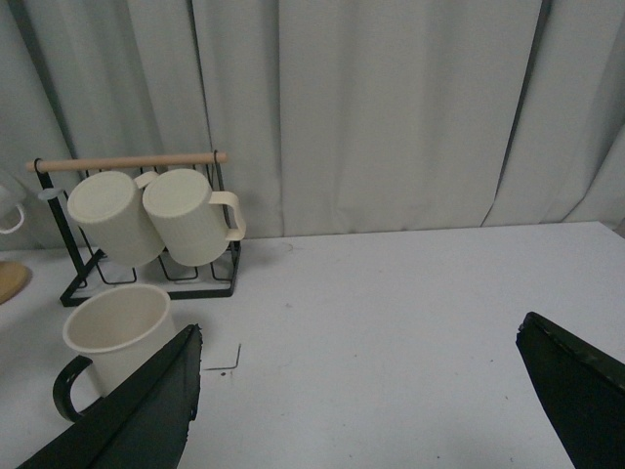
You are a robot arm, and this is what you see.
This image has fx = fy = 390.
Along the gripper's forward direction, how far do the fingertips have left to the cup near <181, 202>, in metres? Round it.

Roughly 0.31 m ahead of the tips.

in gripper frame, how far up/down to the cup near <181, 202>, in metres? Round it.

Go 0.11 m down.

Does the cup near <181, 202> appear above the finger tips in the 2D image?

Yep.

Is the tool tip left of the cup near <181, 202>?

nope

